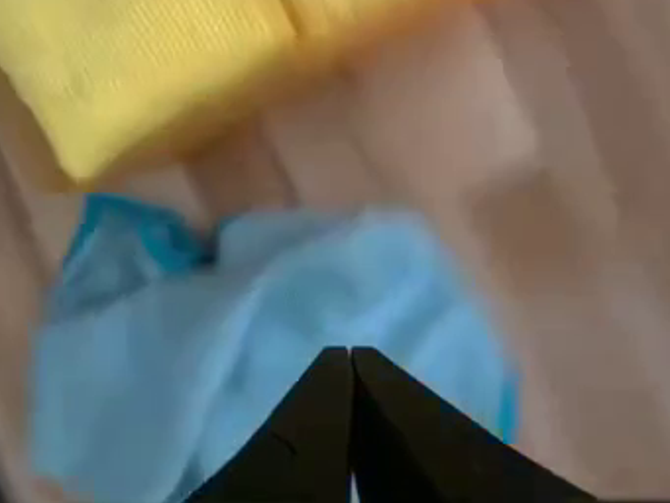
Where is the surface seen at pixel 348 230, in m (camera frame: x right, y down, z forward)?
(0.004, -0.007, 0.223)

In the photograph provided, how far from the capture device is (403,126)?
24.0 centimetres

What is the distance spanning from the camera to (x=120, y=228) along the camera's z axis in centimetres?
26.4

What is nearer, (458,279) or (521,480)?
(521,480)

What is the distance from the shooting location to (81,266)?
0.277 metres

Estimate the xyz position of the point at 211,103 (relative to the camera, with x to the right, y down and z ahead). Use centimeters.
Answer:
(-3.8, -4.5, 19.4)

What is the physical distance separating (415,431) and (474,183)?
0.563 feet

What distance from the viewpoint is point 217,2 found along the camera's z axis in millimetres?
177

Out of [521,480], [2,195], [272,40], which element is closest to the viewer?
[521,480]

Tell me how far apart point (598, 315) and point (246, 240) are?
0.129 m

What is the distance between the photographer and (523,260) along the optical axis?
0.766 ft

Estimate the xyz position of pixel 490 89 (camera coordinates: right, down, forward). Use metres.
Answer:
(0.054, -0.057, 0.229)

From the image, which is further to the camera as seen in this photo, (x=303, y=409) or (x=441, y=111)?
(x=441, y=111)

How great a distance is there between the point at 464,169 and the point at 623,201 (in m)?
0.054

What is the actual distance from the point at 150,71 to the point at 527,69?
127 millimetres

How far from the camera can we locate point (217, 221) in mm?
268

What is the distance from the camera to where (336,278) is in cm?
22.0

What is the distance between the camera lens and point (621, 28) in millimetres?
214

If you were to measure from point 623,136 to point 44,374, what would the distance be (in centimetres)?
23.5

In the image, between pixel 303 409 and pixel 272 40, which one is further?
pixel 272 40

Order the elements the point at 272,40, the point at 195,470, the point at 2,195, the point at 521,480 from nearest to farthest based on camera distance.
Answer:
the point at 521,480 < the point at 272,40 < the point at 195,470 < the point at 2,195

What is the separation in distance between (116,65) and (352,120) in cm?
9.5

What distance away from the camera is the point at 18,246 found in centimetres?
30.4
